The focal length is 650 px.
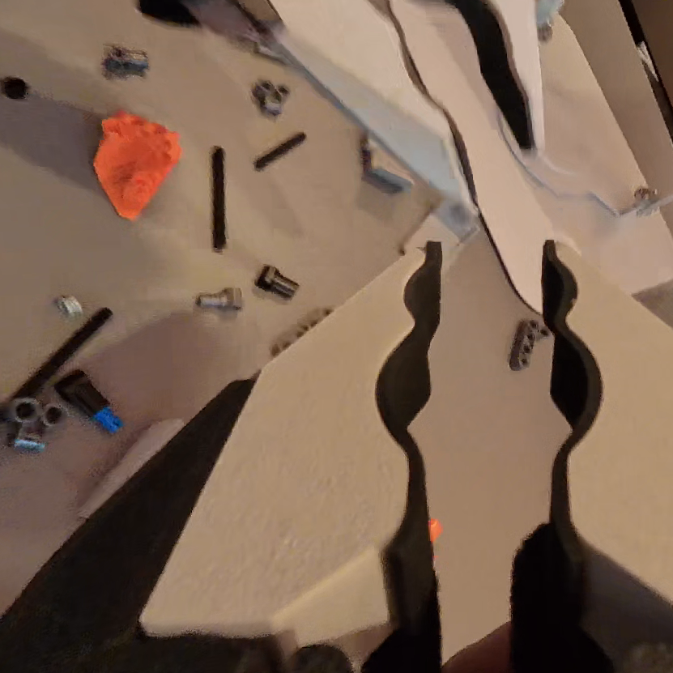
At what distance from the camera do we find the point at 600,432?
0.079 m

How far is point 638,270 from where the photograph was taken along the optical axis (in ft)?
1.282

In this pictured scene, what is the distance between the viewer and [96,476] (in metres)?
0.238

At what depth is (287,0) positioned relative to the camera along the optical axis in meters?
0.142

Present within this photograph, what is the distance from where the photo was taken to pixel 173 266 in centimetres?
27.3

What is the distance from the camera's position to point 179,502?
82 mm

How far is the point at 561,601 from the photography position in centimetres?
27.8

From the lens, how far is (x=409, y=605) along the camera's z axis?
0.250 ft
